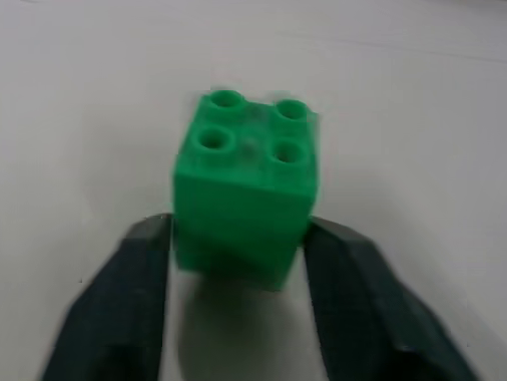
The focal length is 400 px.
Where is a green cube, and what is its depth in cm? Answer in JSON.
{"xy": [246, 159], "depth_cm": 9.1}
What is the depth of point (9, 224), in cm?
12.2
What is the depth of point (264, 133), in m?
0.10
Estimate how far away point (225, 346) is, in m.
0.09
